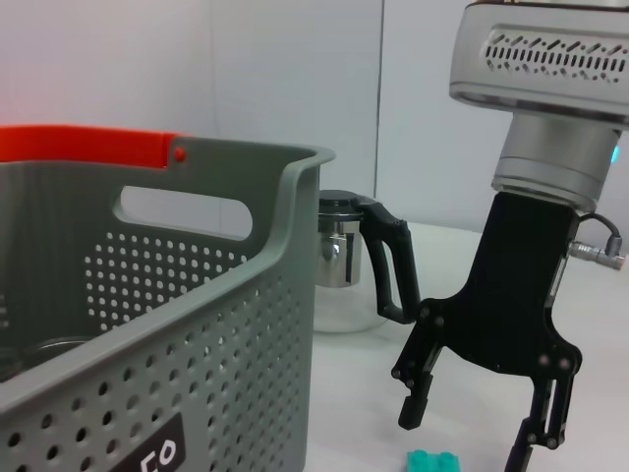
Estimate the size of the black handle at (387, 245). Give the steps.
True size ≈ 10.6 cm
Endpoints: (379, 203), (404, 323)
Apparent size = sqrt((404 - 379)^2 + (323 - 203)^2) = 123 px
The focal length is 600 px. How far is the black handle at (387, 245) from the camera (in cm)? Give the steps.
Depth = focal length * true size / apparent size = 600 * 10.6 / 123 = 51.7 cm
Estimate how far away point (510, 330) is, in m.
0.326
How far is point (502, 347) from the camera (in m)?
0.330
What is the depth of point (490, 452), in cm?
38.3
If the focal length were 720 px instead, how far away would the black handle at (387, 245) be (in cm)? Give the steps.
Depth = focal length * true size / apparent size = 720 * 10.6 / 123 = 62.0 cm
